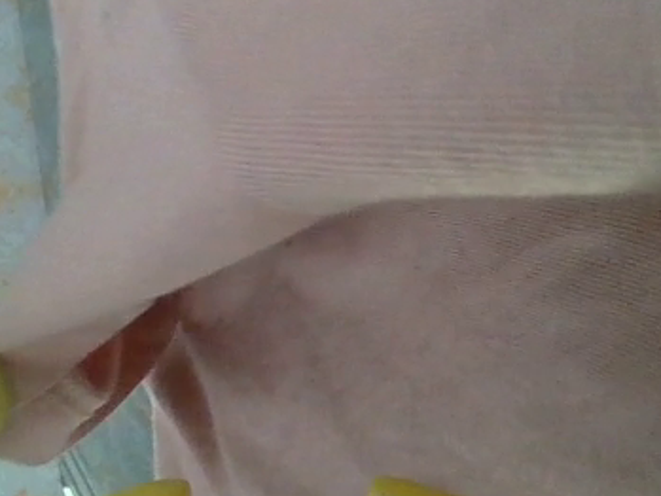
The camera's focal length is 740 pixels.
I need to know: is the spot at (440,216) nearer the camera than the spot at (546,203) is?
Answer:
no
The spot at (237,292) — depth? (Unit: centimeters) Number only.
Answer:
19.9
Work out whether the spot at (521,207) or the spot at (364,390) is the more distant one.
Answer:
spot at (364,390)
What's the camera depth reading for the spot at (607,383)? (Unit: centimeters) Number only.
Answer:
11.0
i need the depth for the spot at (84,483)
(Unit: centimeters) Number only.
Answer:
52.8
